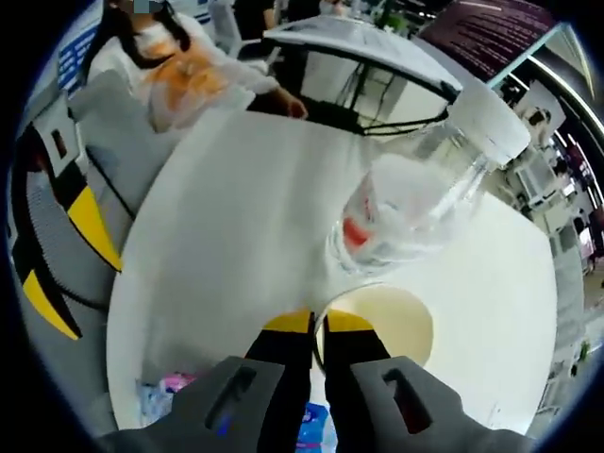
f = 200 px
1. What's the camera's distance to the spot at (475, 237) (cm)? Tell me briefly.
24.0 cm or so.
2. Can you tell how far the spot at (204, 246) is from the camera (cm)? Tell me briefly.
Roughly 16.6 cm from the viewpoint.
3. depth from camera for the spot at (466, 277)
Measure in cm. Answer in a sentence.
Its depth is about 20.4 cm.
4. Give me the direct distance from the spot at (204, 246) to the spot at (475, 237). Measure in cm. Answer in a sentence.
I'd say 36.7 cm.
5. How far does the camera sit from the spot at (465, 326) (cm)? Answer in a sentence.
I'd estimate 17.3 cm.
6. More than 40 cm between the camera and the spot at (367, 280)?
No
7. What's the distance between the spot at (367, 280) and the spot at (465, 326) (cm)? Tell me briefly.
About 16.4 cm apart.
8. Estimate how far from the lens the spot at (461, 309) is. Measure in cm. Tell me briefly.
Looks like 18.3 cm.
